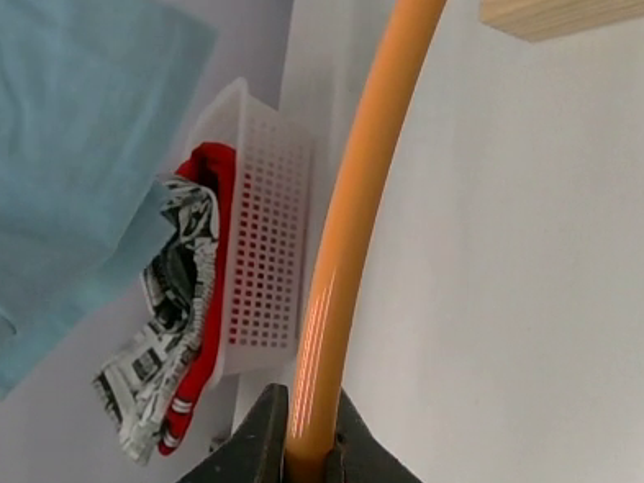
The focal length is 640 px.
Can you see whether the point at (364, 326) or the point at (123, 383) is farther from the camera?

The point at (123, 383)

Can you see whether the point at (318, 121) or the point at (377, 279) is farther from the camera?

The point at (318, 121)

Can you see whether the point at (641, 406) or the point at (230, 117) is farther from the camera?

The point at (230, 117)

